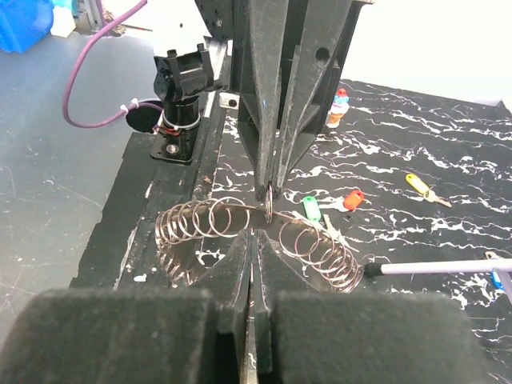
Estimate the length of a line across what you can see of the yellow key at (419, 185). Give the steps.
Real size ≈ 4.7 cm
Endpoints: (407, 174), (426, 192)
Size in pixels = √((426 - 407)² + (192 - 174)²) = 26 px
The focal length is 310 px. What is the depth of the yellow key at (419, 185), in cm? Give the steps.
Distance from the camera = focal length · real size / size in pixels = 310 · 4.7 / 26 = 56.0 cm
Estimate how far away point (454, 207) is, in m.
0.563
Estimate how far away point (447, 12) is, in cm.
67.7
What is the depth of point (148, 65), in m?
0.676
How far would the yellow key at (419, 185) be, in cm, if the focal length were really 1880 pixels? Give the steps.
Distance from the camera = focal length · real size / size in pixels = 1880 · 4.7 / 26 = 339.8 cm
